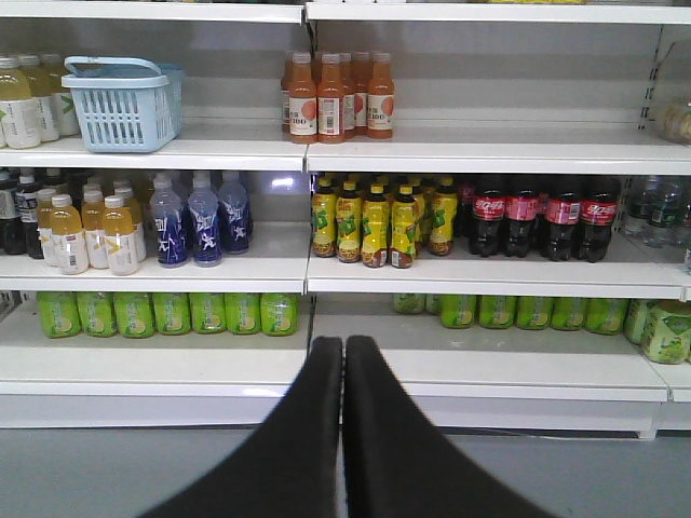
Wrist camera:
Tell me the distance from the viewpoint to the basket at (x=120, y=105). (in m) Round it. 1.1
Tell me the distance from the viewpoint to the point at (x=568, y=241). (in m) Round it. 1.3
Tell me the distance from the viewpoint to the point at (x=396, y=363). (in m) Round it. 1.4
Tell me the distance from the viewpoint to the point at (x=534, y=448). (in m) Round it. 1.3
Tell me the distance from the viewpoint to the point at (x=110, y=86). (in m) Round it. 1.1
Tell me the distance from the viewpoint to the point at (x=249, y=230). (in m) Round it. 1.5
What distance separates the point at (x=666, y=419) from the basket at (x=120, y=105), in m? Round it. 1.5
